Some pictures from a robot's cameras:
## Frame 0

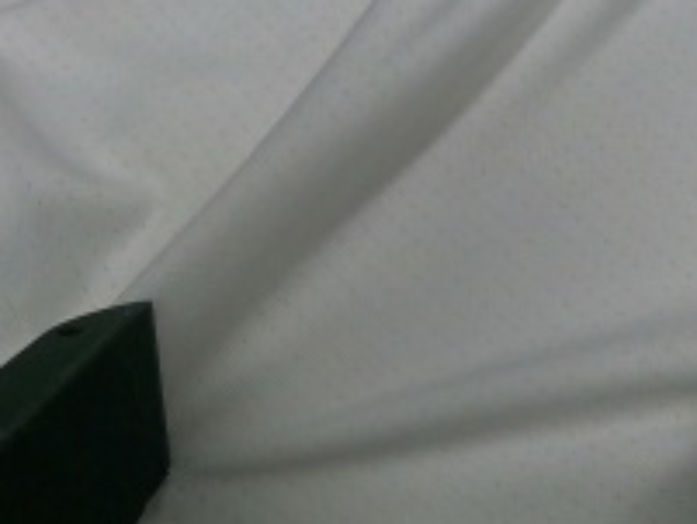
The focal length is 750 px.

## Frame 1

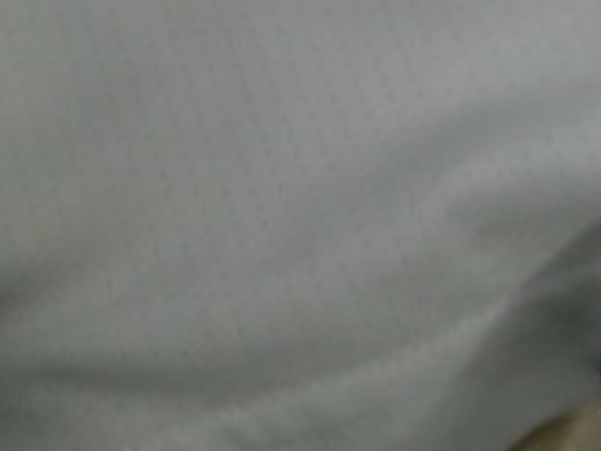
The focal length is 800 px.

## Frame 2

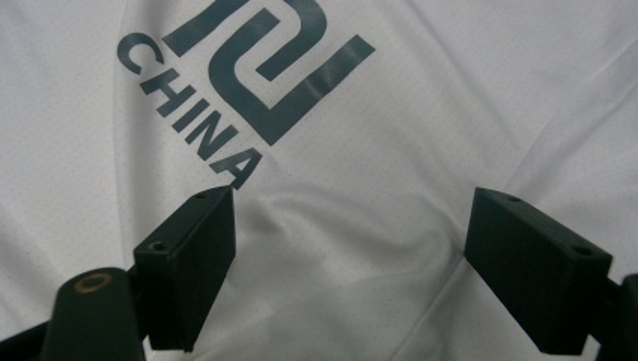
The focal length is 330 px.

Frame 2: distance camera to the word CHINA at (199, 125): 0.172 metres
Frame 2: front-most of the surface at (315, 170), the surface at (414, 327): The surface at (414, 327)
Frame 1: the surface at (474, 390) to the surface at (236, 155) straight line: 0.051 metres
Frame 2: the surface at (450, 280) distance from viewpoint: 0.142 metres
